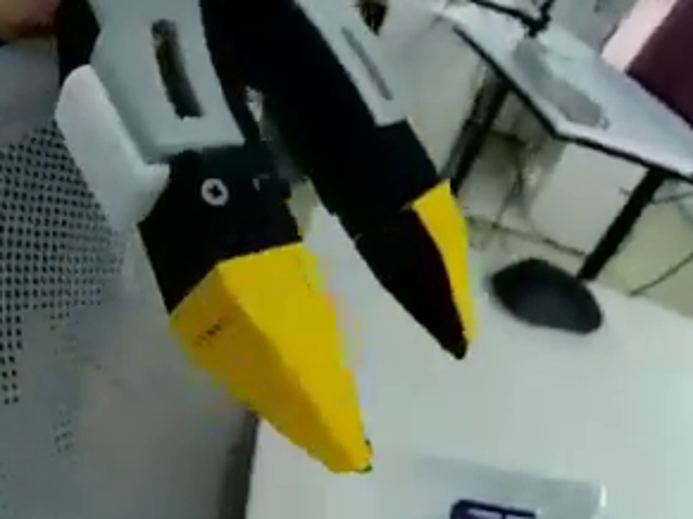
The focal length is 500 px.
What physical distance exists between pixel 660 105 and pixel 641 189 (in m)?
0.172

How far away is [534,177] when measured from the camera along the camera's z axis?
1.941m

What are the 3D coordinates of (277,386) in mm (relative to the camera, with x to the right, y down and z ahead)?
(-14, 24, 95)

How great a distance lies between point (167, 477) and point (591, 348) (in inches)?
12.91

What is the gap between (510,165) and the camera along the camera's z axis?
2249 mm

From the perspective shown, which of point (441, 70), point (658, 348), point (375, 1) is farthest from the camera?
point (375, 1)

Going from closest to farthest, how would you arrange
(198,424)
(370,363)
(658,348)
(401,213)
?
1. (401,213)
2. (198,424)
3. (370,363)
4. (658,348)

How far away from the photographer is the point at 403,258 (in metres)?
0.137

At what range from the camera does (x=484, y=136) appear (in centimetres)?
155.3

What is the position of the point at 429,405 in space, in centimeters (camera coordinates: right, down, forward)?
(4.8, 8.7, 28.8)

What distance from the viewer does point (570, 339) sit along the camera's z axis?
0.372 metres

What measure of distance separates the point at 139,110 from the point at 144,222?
0.021 m

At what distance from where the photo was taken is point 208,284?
0.090 meters

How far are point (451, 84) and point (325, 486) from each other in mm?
1563

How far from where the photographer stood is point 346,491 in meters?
0.232

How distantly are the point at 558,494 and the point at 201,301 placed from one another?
0.095 metres

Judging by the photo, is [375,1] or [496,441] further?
[375,1]

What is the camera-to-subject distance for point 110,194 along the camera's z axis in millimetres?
85

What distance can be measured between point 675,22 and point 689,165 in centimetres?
26.6

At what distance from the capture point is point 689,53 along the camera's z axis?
0.523m

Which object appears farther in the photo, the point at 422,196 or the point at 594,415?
the point at 594,415

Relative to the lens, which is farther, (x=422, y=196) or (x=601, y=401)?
(x=601, y=401)

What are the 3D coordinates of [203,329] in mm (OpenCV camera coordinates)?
(-28, 12, 94)
